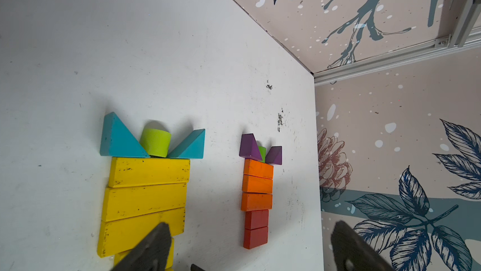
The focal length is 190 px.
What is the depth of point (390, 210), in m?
0.597
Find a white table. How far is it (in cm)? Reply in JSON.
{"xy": [70, 45], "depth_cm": 19.1}
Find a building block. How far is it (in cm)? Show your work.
Position in the image: (147, 172)
Opposite edges: (110, 172), (189, 172)
Size in the image = 189 − 110 = 79 px
Real size ≈ 9.1 cm
Depth = focal length × real size ÷ size in the image = 190 × 9.1 ÷ 79 = 21.9 cm
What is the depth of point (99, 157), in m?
0.200
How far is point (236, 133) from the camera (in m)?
0.370
